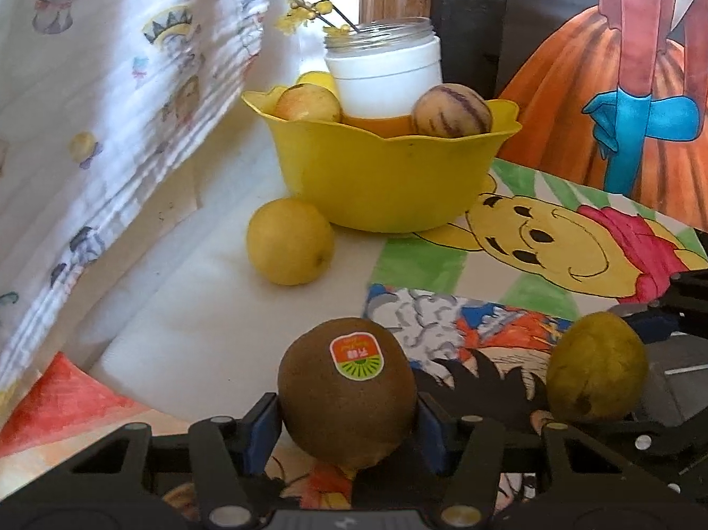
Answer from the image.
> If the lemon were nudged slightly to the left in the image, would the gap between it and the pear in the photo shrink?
No
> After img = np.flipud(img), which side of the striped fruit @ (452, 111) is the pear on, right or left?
Right
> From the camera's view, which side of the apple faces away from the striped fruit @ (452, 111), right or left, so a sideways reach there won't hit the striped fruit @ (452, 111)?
Left
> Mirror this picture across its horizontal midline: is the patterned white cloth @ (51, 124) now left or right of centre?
Left
